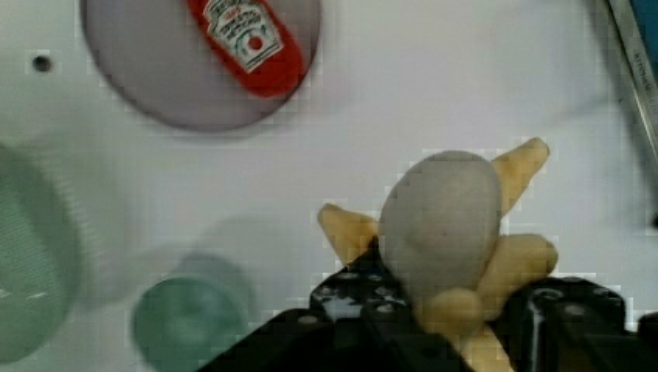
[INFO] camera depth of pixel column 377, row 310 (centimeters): 11.1
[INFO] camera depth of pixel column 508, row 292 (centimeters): 13.9
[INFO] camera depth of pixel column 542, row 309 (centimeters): 12.0
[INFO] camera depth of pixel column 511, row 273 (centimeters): 14.2
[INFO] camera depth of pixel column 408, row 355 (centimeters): 8.4
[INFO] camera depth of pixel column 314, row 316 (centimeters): 10.8
